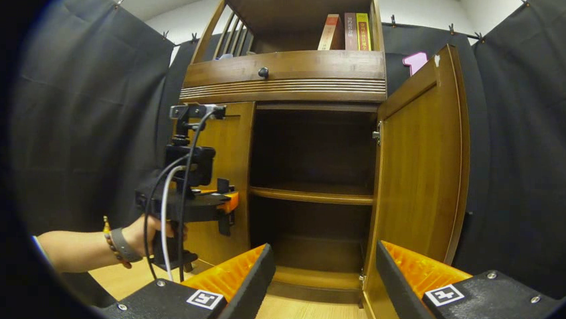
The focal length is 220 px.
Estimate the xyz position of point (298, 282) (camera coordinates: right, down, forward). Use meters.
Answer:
(0.028, 0.398, 0.516)

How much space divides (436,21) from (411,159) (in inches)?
73.62

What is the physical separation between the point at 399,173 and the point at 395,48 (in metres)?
0.965

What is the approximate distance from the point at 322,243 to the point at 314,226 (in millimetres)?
91

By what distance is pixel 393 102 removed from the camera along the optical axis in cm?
32.2

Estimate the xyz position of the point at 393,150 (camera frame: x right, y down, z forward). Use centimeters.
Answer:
(19.0, -1.6, 33.5)

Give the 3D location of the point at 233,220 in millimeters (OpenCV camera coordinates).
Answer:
(-130, 178, 522)

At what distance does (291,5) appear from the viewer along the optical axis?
67.9cm

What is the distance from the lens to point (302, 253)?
0.709 metres

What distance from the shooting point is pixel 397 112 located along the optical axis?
313mm

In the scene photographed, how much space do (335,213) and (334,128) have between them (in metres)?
0.390

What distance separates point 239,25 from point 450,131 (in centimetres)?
105.6

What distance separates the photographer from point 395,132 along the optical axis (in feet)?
1.061

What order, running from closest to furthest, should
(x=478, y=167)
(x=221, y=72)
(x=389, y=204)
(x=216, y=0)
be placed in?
(x=389, y=204) < (x=221, y=72) < (x=478, y=167) < (x=216, y=0)

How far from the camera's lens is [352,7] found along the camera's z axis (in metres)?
0.625

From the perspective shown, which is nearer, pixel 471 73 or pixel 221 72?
pixel 221 72

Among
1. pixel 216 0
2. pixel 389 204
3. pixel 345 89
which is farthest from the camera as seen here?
pixel 216 0

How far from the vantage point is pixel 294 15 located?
2.467ft

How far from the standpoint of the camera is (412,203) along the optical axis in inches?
9.20

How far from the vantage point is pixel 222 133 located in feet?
1.751

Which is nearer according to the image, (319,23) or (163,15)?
(319,23)

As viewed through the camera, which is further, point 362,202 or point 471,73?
point 471,73

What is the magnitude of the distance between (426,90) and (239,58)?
50.8cm
